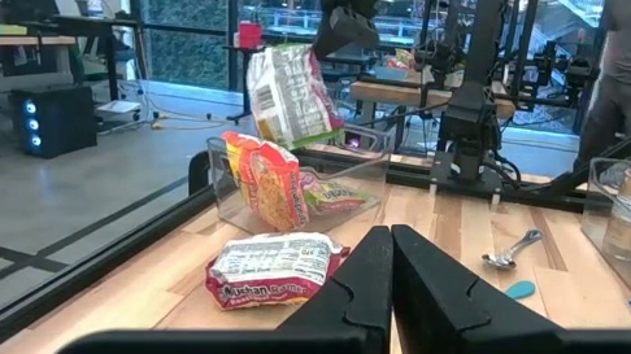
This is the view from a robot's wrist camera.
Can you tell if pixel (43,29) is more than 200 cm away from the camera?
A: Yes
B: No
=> A
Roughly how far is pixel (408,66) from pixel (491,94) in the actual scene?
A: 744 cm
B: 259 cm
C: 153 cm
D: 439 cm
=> C
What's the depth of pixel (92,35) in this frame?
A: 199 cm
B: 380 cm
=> B
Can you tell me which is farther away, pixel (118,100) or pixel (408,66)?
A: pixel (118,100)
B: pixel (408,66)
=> A
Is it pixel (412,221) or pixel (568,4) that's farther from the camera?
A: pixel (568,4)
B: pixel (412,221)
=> A
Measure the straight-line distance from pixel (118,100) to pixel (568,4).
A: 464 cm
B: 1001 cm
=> A
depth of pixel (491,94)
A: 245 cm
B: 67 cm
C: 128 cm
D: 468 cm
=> B
